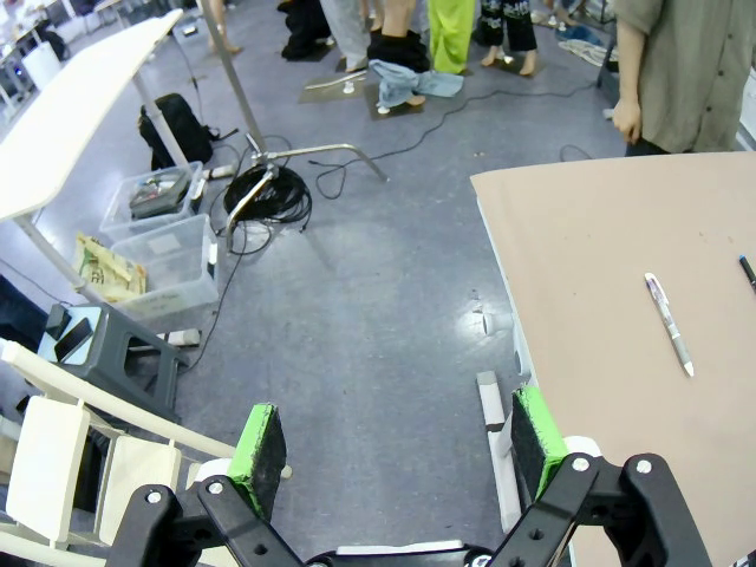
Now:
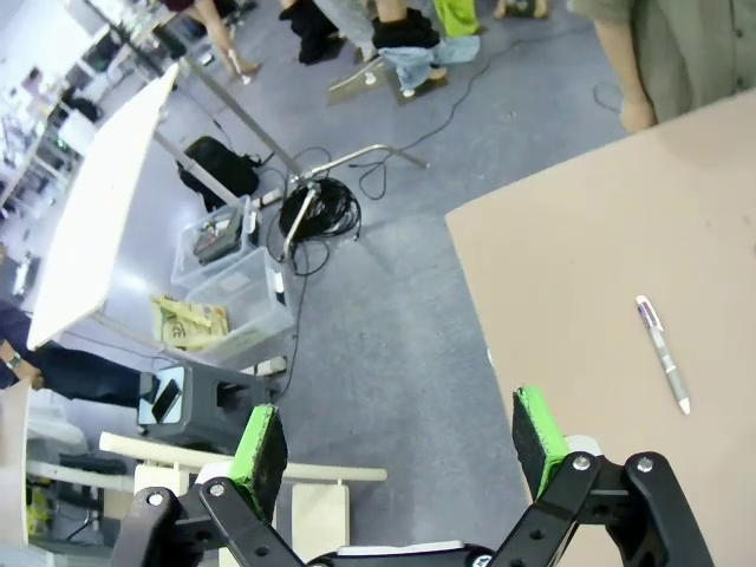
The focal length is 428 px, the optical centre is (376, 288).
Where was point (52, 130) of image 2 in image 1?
[16, 55]
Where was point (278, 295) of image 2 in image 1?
[209, 266]
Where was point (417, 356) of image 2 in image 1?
[343, 356]
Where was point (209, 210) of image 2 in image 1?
[154, 169]
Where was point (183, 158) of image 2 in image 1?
[151, 107]
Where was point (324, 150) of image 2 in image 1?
[286, 141]
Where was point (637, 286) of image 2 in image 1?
[646, 267]
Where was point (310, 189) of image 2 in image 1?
[268, 171]
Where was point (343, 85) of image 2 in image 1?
[320, 87]
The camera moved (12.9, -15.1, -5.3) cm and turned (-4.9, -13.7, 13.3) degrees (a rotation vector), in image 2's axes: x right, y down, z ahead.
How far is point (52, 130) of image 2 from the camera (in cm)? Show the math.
Match in image 1: (16, 55)
Lens distortion: too large to triangulate
Estimated depth ≈ 434.8 cm
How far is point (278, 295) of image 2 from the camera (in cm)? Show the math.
Match in image 1: (209, 266)
Lens distortion: too large to triangulate
Estimated depth ≈ 181.0 cm
